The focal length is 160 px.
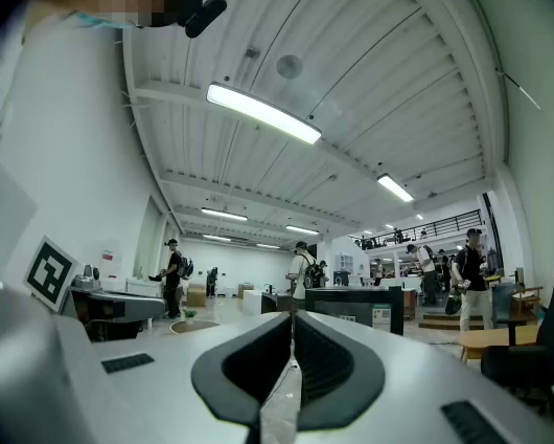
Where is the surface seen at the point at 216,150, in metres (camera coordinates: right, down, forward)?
(-0.958, -1.127, 2.363)

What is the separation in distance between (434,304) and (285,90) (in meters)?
5.23

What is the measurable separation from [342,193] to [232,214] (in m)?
2.75

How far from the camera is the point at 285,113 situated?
1.36 m

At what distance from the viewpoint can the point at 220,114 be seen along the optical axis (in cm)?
176.1

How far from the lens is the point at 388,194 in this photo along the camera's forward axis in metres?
2.97

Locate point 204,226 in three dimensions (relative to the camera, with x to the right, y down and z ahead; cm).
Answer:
(-260.0, 14.4, 548.7)

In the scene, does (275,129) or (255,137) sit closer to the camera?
(275,129)

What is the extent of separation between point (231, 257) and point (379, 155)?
528.9cm

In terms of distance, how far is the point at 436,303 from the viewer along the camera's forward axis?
2448 mm

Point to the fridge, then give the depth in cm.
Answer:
(355,308), 48.6 cm

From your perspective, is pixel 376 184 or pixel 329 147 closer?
pixel 329 147

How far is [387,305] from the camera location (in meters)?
0.42

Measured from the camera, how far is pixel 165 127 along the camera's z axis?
1879 mm

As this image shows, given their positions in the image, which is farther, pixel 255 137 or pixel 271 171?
pixel 271 171

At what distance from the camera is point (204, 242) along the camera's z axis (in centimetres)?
556.7

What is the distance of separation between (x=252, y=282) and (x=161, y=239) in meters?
3.22

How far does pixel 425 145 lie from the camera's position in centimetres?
160.1
